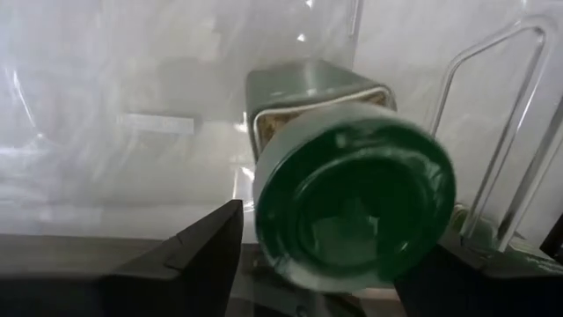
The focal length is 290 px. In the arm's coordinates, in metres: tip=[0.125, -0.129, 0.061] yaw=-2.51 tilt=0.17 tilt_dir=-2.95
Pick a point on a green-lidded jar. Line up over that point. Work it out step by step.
Green-lidded jar: at (353, 207)
Where the gripper would land: (285, 150)
Offset right in the picture ≈ 0.000 m
Offset up in the picture ≈ 0.027 m (as if seen from straight overhead; perspective puts the point's pixel below the landing spot)
Picture right, in the arm's axes = (cos(yaw), sin(yaw)) = (cos(-2.51), sin(-2.51)) = (-0.807, -0.590)
Picture up, in the arm's axes = (-sin(yaw), cos(yaw)) = (0.590, -0.807)
Move = offset right × picture right + offset up × picture up = 0.000 × (-0.807, -0.590) + 0.027 × (0.590, -0.807) = (0.016, -0.022) m
Target = tip + move = (0.125, -0.129) + (0.016, -0.022) = (0.141, -0.151) m
Length of the move = √(0.016² + (-0.022)²) = 0.027 m
Lined up to begin with (within 0.02 m)? 0.027 ≥ 0.02, so no
